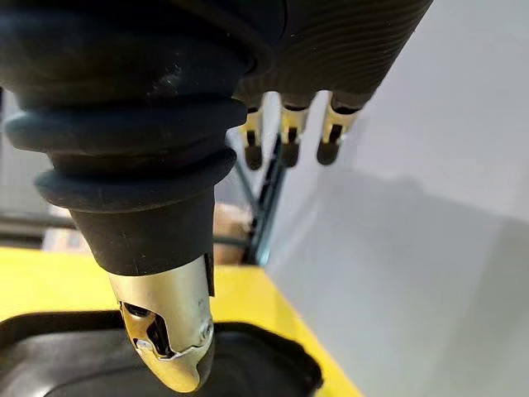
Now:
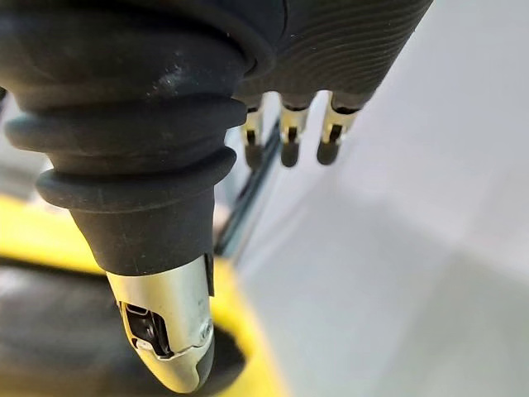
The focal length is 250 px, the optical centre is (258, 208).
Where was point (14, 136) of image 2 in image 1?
on the gripper
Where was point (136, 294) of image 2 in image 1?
on the gripper
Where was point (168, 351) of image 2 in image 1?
on the gripper
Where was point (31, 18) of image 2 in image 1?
on the gripper
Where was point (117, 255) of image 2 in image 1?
on the gripper
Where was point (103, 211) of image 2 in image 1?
on the gripper
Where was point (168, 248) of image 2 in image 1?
on the gripper
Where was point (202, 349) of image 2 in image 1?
on the gripper
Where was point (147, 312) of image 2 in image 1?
on the gripper
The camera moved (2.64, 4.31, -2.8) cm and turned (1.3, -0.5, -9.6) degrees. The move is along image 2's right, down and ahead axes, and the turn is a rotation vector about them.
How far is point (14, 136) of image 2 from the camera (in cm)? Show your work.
In image 1: it moves with the camera, so can't triangulate
Depth by eye ~ 5.0 cm
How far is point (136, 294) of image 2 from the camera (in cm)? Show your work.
In image 1: it moves with the camera, so can't triangulate
Depth by eye ~ 6.7 cm
